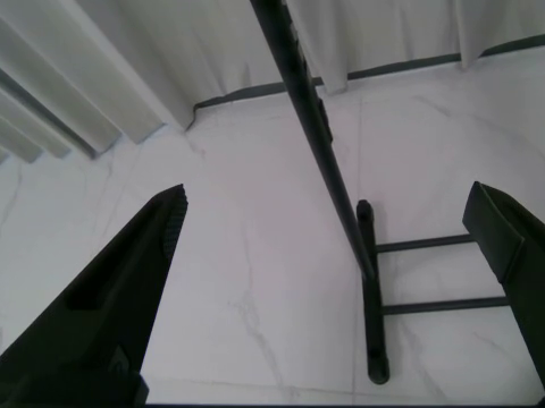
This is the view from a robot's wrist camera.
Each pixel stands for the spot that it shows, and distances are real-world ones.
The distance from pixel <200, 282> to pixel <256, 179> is 33.5 cm.
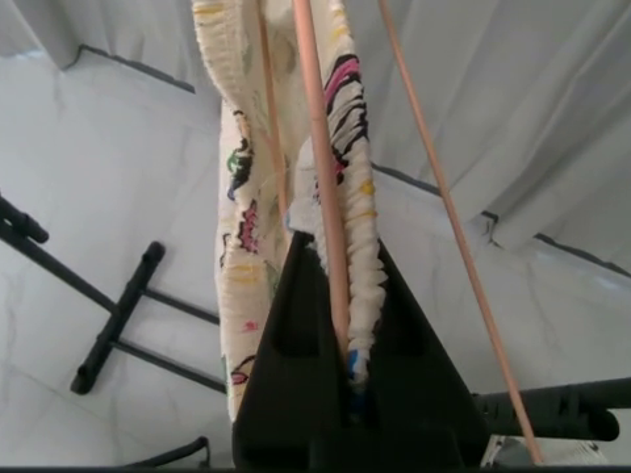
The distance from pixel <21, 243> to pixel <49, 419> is 55.8 cm.
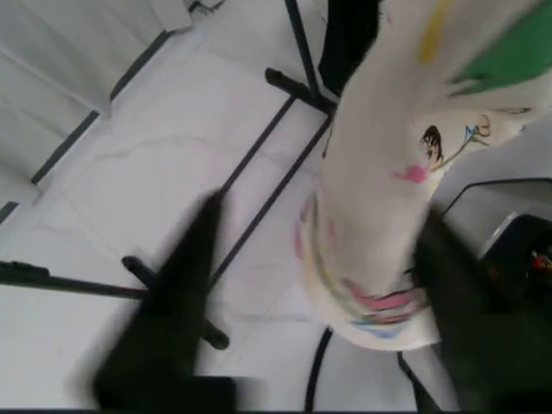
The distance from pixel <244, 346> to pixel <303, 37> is 77.6 cm.
